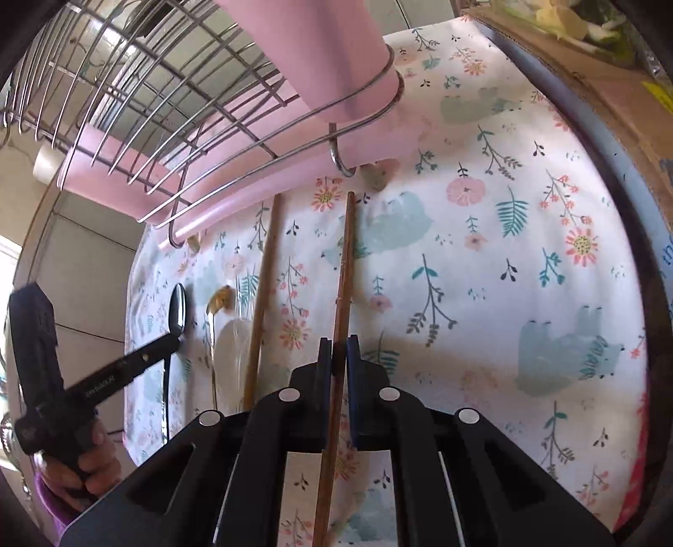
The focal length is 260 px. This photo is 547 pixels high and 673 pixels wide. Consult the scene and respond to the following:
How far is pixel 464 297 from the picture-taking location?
0.115 m

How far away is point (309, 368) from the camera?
0.322ft

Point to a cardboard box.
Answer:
(588, 67)

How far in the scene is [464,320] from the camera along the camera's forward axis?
112mm

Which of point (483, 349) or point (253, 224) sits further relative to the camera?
point (253, 224)

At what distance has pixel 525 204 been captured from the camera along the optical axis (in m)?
0.108

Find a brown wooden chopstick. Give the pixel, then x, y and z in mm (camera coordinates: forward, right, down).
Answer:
(345,261), at (145, 4, -9)

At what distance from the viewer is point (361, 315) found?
13.7cm

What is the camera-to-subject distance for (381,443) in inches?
2.61

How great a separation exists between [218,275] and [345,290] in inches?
4.70

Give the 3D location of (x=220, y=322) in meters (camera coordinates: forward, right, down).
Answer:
(0.186, -0.092, 0.035)

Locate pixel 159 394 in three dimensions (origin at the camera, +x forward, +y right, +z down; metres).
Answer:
(0.206, -0.189, 0.124)

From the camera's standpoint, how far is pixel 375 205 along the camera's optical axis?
153mm

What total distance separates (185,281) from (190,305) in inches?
1.20

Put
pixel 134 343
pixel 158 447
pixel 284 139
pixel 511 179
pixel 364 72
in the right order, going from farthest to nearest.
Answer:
pixel 134 343
pixel 158 447
pixel 284 139
pixel 511 179
pixel 364 72

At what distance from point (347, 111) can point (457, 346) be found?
131 mm

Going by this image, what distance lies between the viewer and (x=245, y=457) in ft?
0.167

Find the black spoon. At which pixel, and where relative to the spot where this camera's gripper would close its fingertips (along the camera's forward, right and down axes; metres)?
(177, 312), offset (0.081, -0.153, -0.004)

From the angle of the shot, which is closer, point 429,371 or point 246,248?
point 429,371

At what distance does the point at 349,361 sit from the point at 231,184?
0.143 meters
